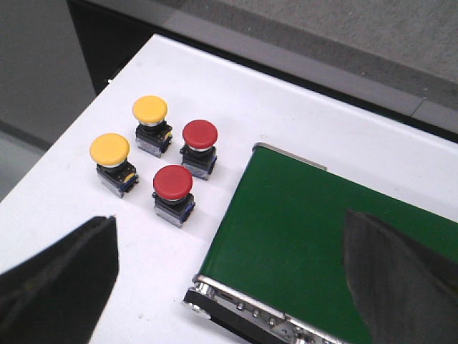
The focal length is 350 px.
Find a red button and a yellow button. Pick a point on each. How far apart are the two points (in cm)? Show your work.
Red button: pixel (172, 182), depth ≈ 33.7 cm
Yellow button: pixel (110, 148), depth ≈ 35.2 cm
Gap across the image ≈ 7.2 cm
Depth gap = 35.2 − 33.7 = 1.5 cm
Distance = √(gap across the image² + depth gap²) = √(7.2² + 1.5²) = 7.4 cm
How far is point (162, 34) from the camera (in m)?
0.576
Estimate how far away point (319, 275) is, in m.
0.309
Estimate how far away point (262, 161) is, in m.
0.369
